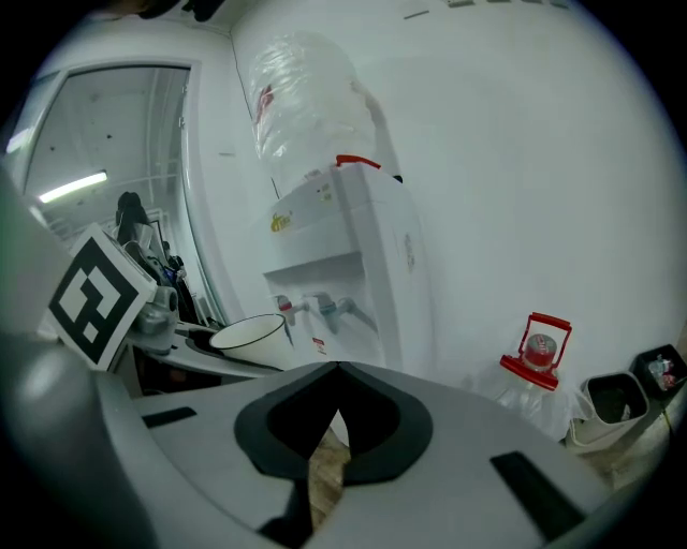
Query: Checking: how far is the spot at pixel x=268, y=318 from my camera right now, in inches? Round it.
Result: About 6 inches.
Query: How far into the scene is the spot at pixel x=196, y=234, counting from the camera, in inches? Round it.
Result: Roughly 22 inches from the viewpoint.
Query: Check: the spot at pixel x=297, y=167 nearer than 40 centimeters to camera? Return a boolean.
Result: true
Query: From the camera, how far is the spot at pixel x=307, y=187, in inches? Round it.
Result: Close to 7 inches.
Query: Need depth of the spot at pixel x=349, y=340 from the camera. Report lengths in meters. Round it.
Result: It's about 0.28 meters away.
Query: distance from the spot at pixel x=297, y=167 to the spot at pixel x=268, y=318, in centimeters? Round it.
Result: About 26 centimeters.
